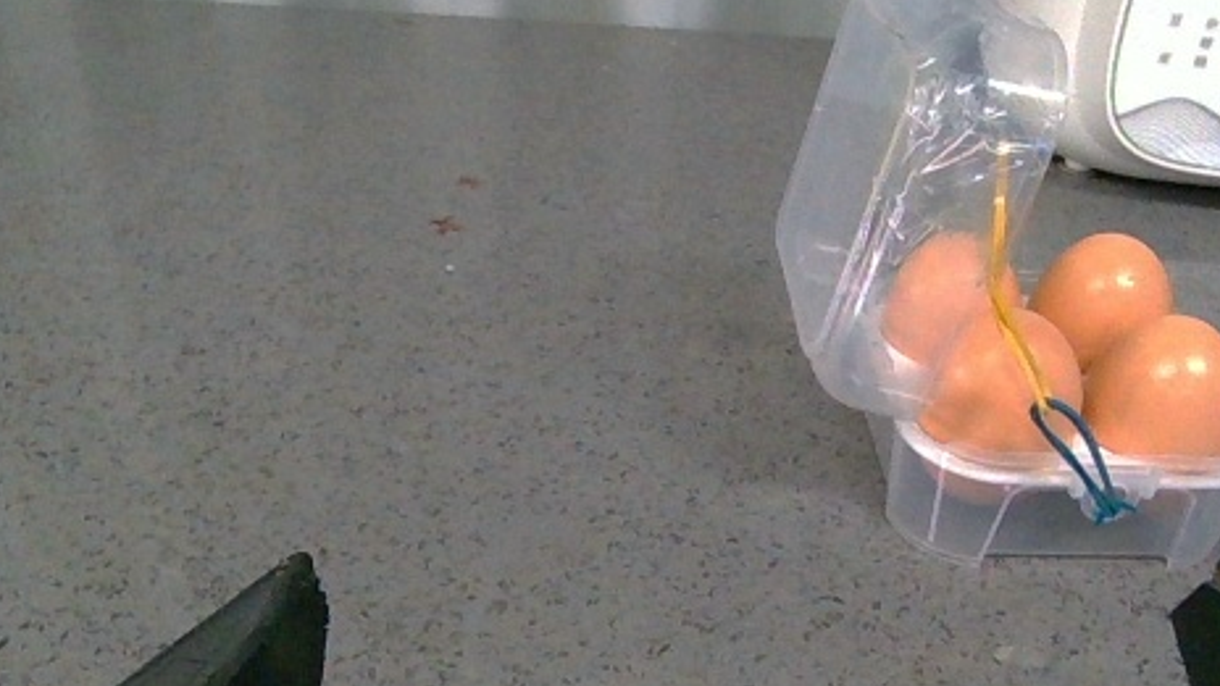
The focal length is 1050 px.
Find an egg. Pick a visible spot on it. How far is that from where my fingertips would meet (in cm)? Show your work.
Where the fingertips would meet: pixel (750, 594), depth ≈ 10.2 cm
Egg: pixel (1171, 390), depth ≈ 26.1 cm
Forward = object depth - fingertip depth = 26.1 - 10.2 = 15.9 cm
Right of the fingertips ≈ 11.9 cm
Down from the fingertips ≈ -1.7 cm
Total distance = √(forward² + right² + down²) = √(15.9² + 11.9² + (-1.7)²) = 19.9 cm
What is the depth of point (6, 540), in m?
0.267
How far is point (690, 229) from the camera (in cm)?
44.7
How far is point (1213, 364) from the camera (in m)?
0.263
